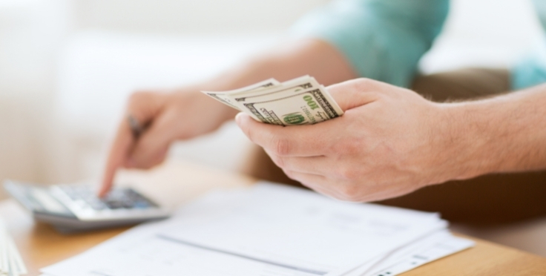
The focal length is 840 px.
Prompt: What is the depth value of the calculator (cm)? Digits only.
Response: 75.5

